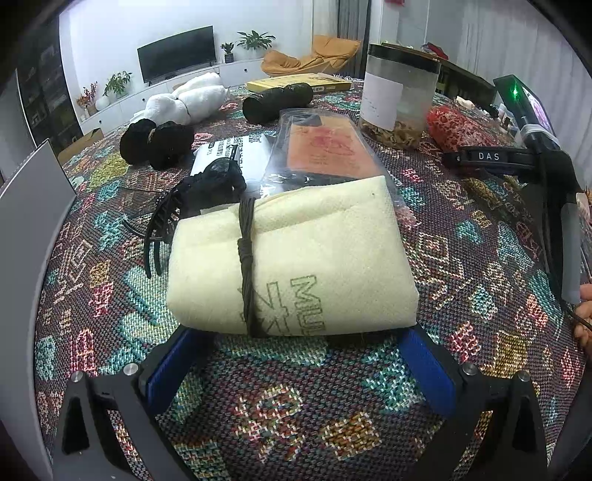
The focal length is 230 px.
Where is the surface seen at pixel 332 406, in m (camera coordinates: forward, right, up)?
(0.089, 0.015, -0.071)

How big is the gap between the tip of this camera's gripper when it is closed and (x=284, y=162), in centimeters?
10.6

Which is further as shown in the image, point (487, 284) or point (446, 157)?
point (446, 157)

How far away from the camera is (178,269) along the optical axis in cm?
8.8

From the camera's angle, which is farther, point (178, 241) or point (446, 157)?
point (446, 157)

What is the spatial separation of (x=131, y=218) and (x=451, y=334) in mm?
255

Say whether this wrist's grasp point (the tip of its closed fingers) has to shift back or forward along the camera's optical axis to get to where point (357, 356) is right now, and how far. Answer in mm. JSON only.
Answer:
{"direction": "back", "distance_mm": 27}

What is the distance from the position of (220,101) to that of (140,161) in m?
0.14

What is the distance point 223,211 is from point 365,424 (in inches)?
4.73

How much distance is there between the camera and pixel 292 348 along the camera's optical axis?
0.349 ft

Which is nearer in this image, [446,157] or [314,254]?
[314,254]

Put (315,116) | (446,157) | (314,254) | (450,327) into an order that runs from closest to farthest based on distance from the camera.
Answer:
1. (314,254)
2. (450,327)
3. (446,157)
4. (315,116)

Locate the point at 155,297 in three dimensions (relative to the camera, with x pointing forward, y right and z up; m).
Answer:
(0.119, -0.089, -0.026)

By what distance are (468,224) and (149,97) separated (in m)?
2.93

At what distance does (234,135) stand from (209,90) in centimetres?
10.3

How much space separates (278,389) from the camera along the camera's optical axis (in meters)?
0.09

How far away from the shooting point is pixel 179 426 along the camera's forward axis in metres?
0.08

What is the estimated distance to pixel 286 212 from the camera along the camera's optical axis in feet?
0.30

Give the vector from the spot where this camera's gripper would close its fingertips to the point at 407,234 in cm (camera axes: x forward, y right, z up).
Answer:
(1.9, 7.8, 4.9)

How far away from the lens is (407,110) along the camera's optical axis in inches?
7.49

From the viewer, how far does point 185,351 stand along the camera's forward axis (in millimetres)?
86

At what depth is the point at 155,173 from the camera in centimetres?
20.0

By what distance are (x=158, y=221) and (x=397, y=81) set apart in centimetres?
24.9

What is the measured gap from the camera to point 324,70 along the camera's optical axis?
1.41 m

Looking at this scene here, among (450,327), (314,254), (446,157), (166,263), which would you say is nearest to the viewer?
(314,254)

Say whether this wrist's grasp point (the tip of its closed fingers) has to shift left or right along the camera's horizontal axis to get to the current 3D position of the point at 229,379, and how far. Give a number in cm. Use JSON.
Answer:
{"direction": "left", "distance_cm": 3.4}

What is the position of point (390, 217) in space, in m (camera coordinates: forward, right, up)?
(0.088, 0.038, 0.016)
